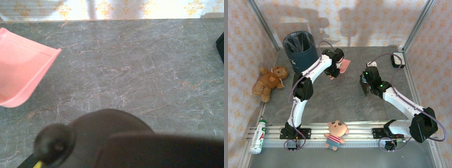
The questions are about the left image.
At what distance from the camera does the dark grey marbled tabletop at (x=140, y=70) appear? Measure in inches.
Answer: 13.9 inches
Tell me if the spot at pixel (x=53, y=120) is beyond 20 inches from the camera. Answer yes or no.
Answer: no
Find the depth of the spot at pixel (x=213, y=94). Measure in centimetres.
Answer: 30.7 centimetres
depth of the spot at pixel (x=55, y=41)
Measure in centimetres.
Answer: 42.5 centimetres
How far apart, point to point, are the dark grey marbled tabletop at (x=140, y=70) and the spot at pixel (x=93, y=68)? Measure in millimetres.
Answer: 122 millimetres
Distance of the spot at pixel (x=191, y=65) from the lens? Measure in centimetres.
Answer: 35.4 centimetres
